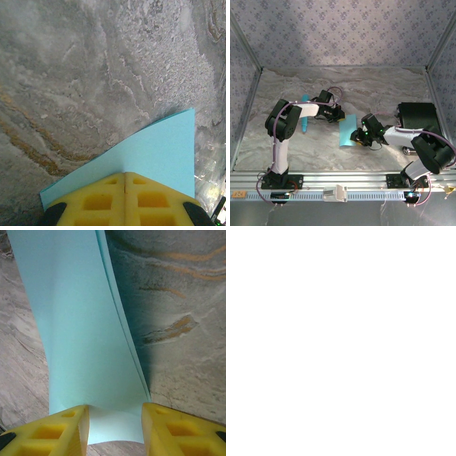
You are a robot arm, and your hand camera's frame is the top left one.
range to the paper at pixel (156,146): 107 mm
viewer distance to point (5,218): 55 mm
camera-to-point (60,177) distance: 66 mm
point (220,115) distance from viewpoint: 209 mm
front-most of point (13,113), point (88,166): point (13,113)
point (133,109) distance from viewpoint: 86 mm
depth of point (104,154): 79 mm
